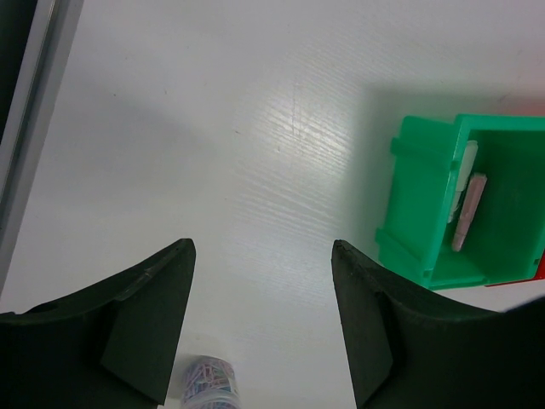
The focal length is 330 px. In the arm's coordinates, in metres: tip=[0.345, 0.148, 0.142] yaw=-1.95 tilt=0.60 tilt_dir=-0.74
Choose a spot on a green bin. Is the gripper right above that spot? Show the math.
Green bin: at (502, 250)
Where the gripper would land: (229, 177)
Offset right in the image ≈ 0.244 m
Offset up in the image ≈ -0.074 m
Image right, in the arm's axes = (cos(yaw), sin(yaw)) = (cos(-1.95), sin(-1.95)) = (-0.370, -0.929)
Image up, in the arm's axes = (-sin(yaw), cos(yaw)) = (0.929, -0.370)
Move = offset right * image right + offset up * image up = 0.244 * (-0.370, -0.929) + (-0.074) * (0.929, -0.370) = (-0.159, -0.199) m
New position = tip + move = (0.345, 0.148) + (-0.159, -0.199) = (0.186, -0.051) m
Length of the move = sqrt((-0.159)^2 + (-0.199)^2) = 0.255 m
Lined up (within 0.02 m)? 0.255 >= 0.02, so no
